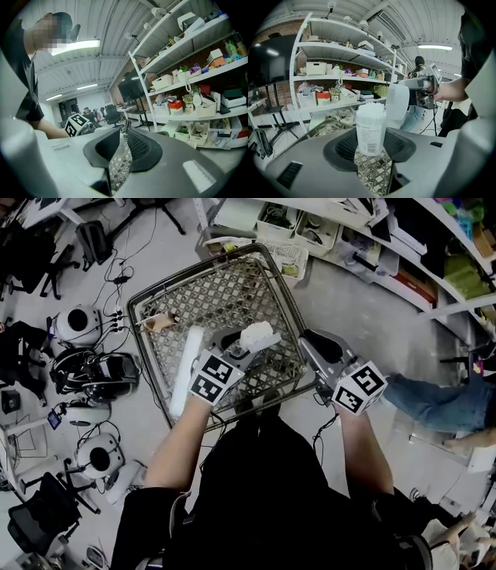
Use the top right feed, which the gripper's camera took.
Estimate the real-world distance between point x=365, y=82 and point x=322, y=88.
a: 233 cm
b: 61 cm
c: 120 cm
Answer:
c
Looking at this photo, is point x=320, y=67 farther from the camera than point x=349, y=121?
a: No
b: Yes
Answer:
a
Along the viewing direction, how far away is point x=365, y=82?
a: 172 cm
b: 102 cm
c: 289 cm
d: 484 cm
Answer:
a
